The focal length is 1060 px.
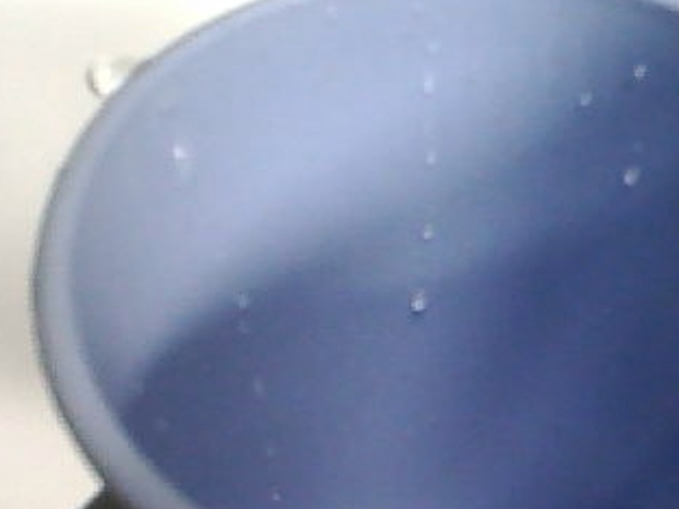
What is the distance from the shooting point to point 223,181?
0.126 m

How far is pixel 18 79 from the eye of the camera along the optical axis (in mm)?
352

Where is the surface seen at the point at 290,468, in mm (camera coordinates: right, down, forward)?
(-7, 30, 153)

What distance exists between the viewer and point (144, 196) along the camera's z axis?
11.7cm

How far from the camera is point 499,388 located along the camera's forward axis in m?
0.158

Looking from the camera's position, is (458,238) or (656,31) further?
(458,238)

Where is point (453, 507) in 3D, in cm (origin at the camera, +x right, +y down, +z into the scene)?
(1.9, 4.1, 17.3)

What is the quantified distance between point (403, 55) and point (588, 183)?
0.029 meters

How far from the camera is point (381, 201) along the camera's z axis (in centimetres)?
13.8

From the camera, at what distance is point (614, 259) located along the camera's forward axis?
0.135 meters

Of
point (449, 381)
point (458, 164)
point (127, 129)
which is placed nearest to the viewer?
point (127, 129)

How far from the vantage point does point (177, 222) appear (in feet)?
0.400

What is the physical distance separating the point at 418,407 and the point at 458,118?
50 mm

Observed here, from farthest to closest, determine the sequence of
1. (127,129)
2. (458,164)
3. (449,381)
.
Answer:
(449,381), (458,164), (127,129)

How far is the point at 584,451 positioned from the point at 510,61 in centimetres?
6.4

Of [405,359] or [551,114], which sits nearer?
[551,114]

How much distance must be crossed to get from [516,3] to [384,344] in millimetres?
54

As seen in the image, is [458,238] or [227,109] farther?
[458,238]

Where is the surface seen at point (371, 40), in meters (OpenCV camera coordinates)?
(0.004, -0.025, 0.123)

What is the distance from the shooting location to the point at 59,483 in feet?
1.247

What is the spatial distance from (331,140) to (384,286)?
26 millimetres

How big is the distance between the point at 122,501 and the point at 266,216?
5.2cm

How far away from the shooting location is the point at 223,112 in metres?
0.123
